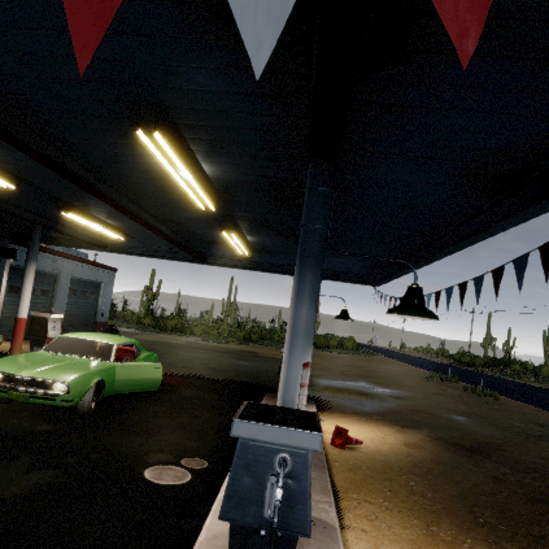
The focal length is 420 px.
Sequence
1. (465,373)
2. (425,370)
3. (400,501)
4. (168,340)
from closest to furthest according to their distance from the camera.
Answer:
1. (400,501)
2. (168,340)
3. (425,370)
4. (465,373)

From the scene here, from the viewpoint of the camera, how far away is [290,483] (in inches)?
111

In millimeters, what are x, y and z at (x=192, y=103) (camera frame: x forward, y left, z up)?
(3798, 749, 1552)

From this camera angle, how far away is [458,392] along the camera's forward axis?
20726mm

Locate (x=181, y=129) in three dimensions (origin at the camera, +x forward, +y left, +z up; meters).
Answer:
(4.38, 0.99, 1.52)

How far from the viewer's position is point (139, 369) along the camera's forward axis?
31.3ft

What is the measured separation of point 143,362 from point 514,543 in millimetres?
7729

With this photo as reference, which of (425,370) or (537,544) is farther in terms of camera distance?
(425,370)

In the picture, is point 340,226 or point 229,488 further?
point 340,226

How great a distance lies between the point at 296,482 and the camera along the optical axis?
2.82 m

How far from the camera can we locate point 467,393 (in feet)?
67.2

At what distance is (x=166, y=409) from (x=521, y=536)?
7.10 meters

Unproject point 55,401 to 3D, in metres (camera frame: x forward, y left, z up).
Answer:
(7.40, 4.05, -2.35)

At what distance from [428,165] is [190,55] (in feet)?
8.91

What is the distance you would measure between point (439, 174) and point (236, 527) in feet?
13.2

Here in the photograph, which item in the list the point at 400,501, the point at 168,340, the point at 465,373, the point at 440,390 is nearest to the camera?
the point at 400,501

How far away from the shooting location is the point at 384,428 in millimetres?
10545

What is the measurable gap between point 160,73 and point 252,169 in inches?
81.0

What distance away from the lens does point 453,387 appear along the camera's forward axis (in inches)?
910

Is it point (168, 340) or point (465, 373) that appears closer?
point (168, 340)

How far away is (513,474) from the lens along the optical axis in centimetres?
802

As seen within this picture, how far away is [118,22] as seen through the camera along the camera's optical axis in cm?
282

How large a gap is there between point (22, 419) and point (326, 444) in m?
5.92
